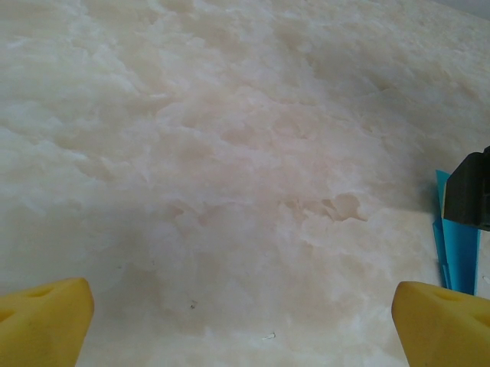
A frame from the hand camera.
> Does the plane at [455, 252] sit on the left-hand side of the gripper in this picture?
no
> Along the gripper's forward direction, how far do the fingertips have left to the plane at [455, 252]? No need to be exact.
152 mm
